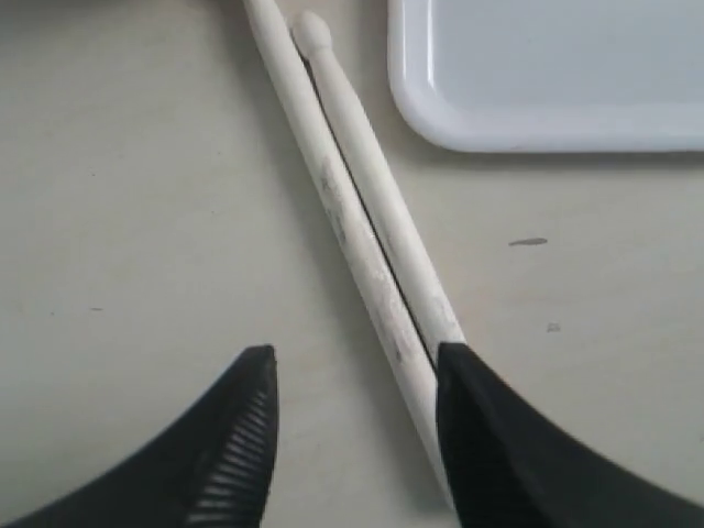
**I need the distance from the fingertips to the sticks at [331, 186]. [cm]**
9.9 cm away.

